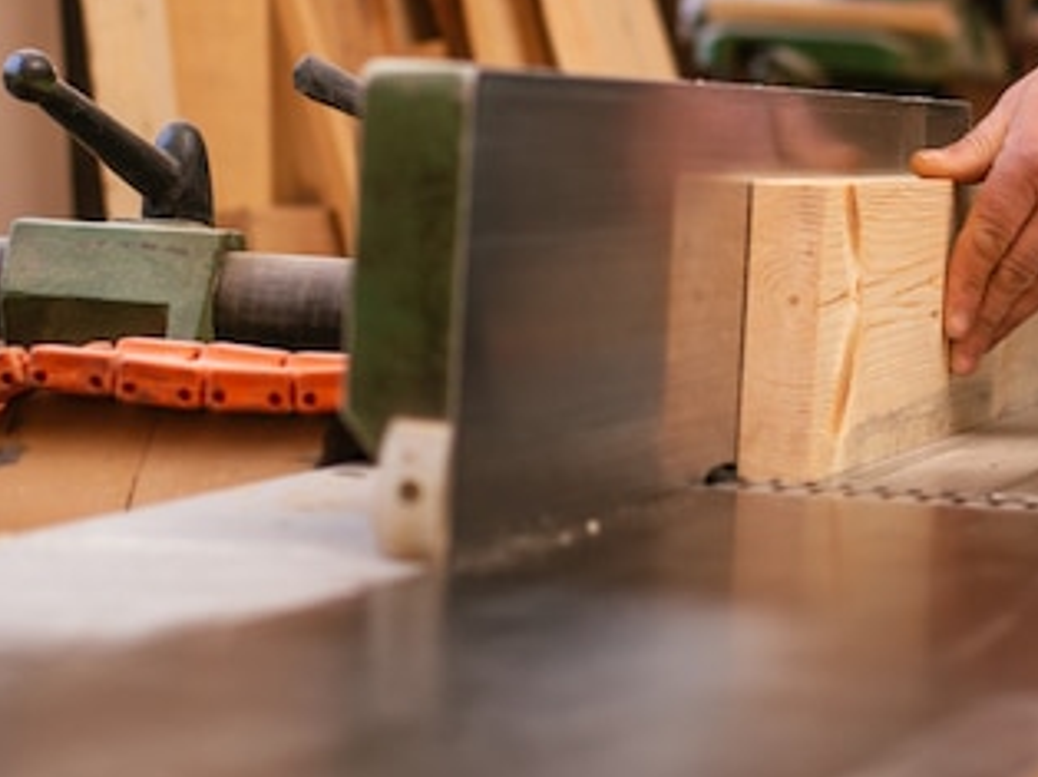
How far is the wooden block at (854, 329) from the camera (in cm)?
131.5
